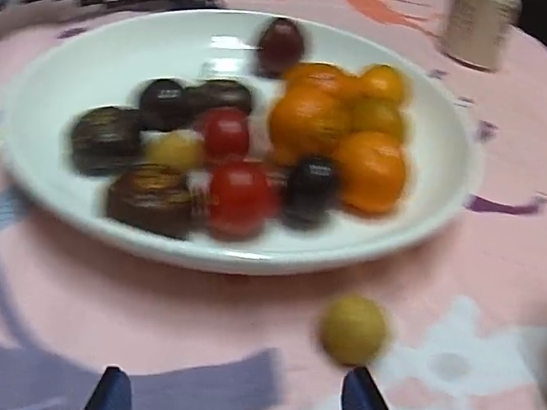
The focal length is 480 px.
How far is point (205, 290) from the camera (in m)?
0.190
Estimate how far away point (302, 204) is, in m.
0.198
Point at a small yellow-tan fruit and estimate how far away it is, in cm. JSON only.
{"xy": [352, 329], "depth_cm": 15.9}
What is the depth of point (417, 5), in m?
0.507
